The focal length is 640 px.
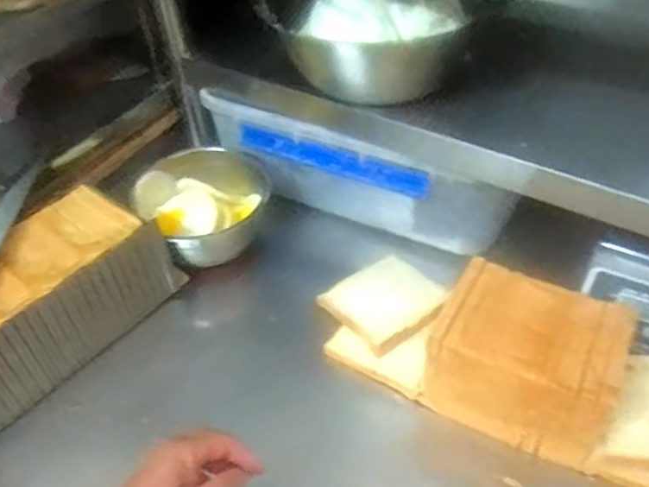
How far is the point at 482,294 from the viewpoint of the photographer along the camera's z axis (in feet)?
2.017

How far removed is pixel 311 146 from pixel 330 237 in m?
0.128

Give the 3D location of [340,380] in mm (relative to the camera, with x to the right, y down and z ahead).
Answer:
(19, 165, 765)

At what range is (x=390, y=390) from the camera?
2.217 ft

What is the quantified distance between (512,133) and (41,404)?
59.4 cm

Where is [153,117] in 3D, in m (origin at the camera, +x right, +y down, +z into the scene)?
(-0.239, -0.175, 0.885)

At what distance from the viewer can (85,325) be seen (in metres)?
0.678

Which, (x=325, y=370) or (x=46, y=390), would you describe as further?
(x=325, y=370)

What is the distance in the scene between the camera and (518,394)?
21.96 inches

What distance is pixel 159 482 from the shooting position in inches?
16.83

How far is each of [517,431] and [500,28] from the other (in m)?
0.392

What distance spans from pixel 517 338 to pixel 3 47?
2.314 feet

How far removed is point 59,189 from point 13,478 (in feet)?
1.104

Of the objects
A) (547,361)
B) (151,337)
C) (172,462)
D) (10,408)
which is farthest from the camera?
(151,337)

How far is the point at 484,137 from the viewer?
0.724 metres

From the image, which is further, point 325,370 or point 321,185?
point 321,185

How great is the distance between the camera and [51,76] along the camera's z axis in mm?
937

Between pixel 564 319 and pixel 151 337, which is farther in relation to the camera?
pixel 151 337

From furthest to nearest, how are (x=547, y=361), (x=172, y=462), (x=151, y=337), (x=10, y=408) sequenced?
(x=151, y=337)
(x=10, y=408)
(x=547, y=361)
(x=172, y=462)

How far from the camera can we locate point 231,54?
85.1 cm

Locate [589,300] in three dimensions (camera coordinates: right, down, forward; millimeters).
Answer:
(250, 54, 604)

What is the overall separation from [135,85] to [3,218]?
38.6 cm

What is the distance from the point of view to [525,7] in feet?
2.008
